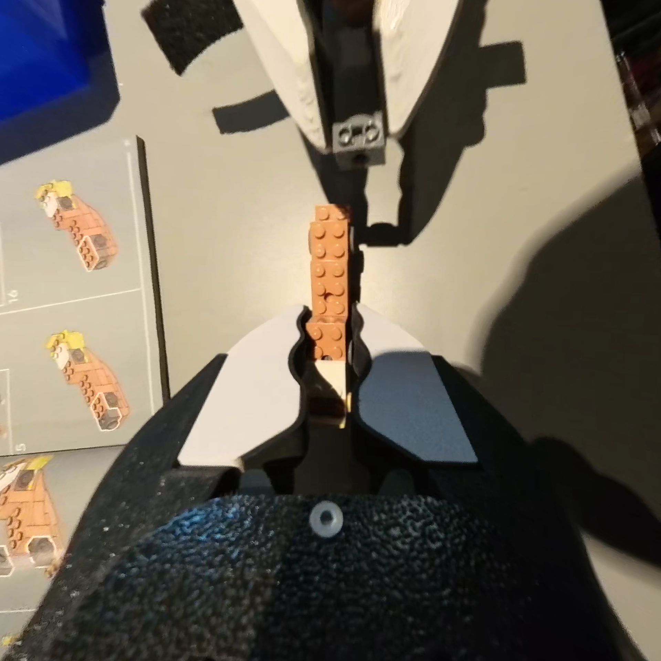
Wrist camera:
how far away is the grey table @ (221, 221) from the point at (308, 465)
approx. 144 millimetres

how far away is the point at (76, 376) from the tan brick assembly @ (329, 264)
approx. 168 millimetres

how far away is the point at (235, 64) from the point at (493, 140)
approx. 152 millimetres

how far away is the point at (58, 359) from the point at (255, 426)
approx. 176 millimetres

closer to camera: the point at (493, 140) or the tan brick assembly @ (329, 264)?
the tan brick assembly @ (329, 264)

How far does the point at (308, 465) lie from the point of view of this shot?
approx. 147 millimetres

